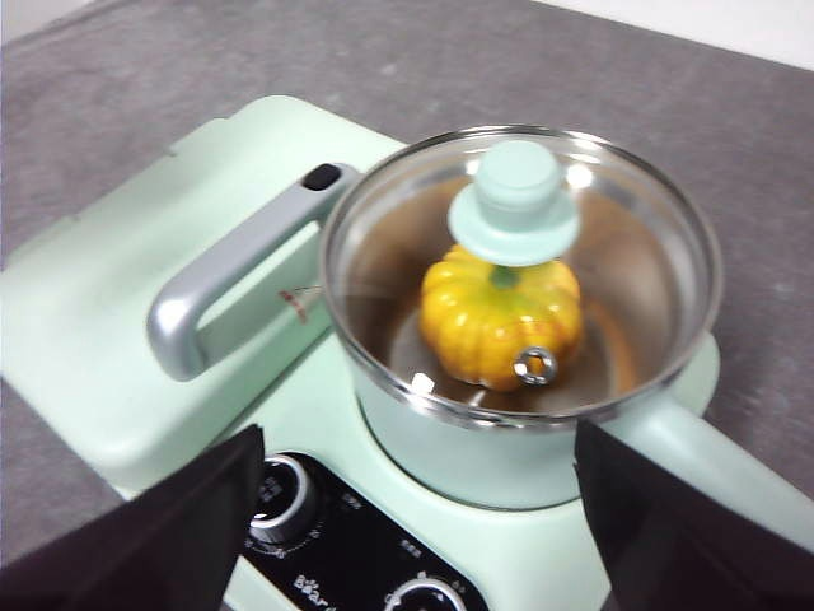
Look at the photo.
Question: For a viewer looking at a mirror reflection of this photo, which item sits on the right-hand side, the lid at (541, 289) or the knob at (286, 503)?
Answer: the knob

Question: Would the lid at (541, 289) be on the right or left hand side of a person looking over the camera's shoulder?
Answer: right

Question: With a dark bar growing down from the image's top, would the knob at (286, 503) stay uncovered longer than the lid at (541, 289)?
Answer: yes

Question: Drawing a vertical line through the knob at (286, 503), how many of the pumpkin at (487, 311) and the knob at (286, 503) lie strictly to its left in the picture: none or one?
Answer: none

